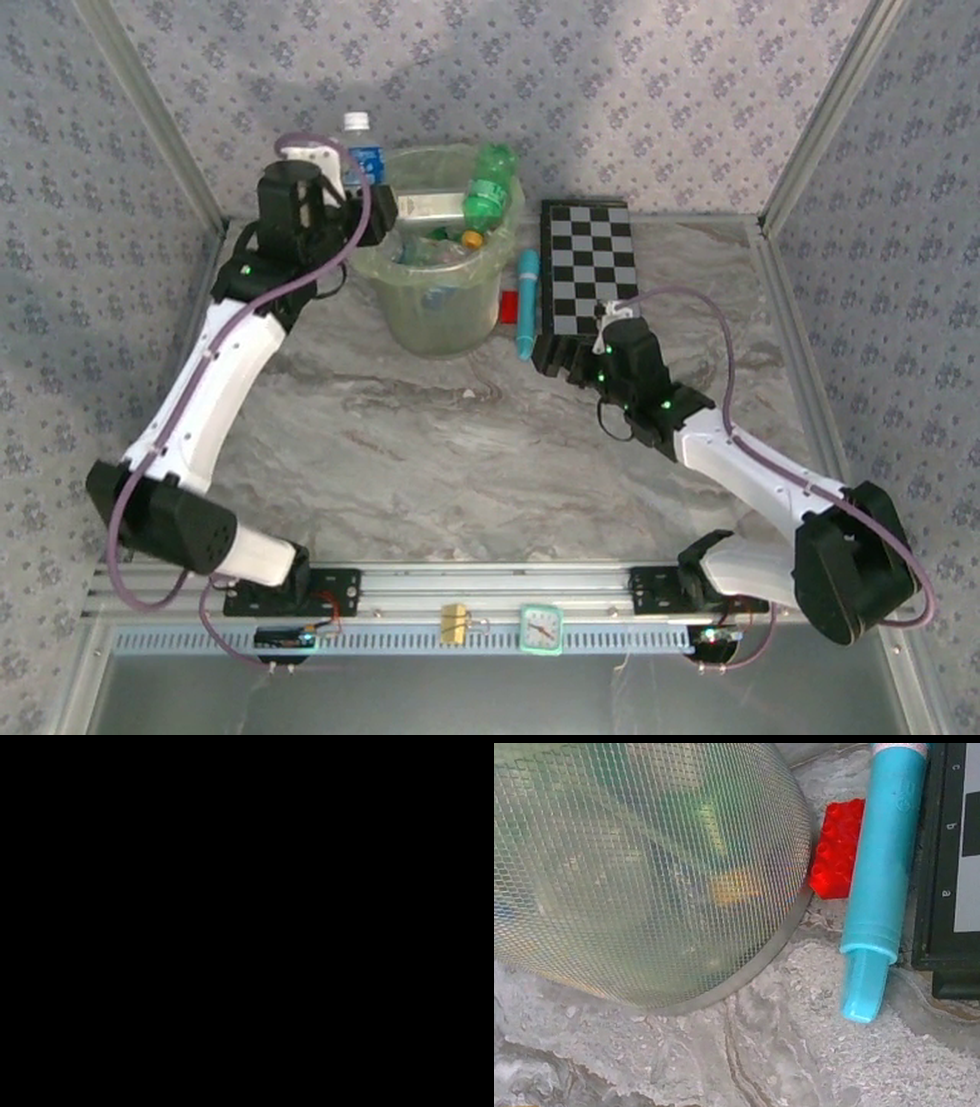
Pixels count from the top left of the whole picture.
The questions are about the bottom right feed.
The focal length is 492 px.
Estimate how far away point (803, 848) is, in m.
0.317
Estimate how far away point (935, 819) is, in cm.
25.5
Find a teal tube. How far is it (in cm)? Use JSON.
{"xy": [888, 830], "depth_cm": 28.0}
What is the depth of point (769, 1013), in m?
0.306
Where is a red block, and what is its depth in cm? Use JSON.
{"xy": [836, 850], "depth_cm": 31.1}
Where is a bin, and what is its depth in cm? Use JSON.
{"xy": [598, 830], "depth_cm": 20.6}
